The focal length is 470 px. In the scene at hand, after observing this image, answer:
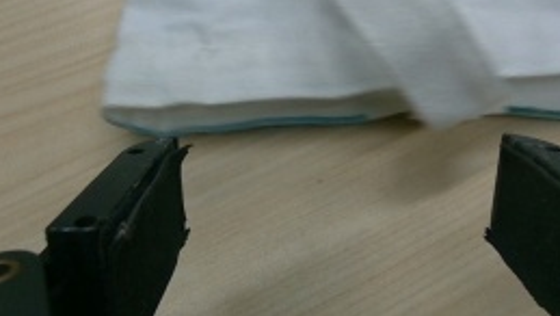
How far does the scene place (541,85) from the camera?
0.167 meters

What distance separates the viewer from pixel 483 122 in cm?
16.4

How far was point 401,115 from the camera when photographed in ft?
0.541

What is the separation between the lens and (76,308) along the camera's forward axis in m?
0.068

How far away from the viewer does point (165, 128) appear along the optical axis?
16.1 centimetres

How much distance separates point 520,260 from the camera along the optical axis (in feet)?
0.265

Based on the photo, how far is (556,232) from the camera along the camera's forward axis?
0.070m
